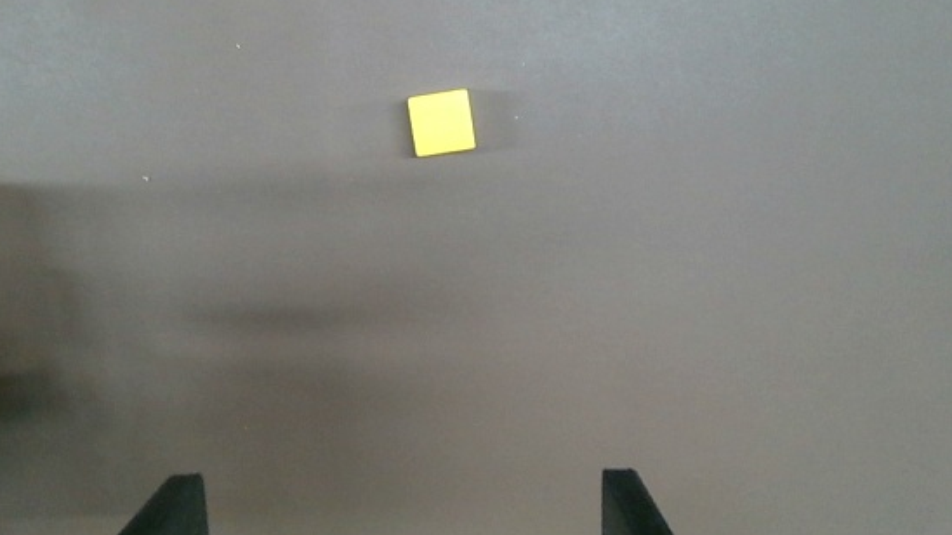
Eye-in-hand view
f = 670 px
Gripper frame: the block located at (443,122)'s up/down offset from the tool axis?
Options: down 10.8cm | up 10.8cm
Answer: up 10.8cm
I need to center on the block located at (443,122). Shift left or right?
Options: left | right
Answer: right
Moving forward 50cm along where it's aimed, does the hand stay short of the block located at (443,122)?
Options: Yes | No
Answer: No
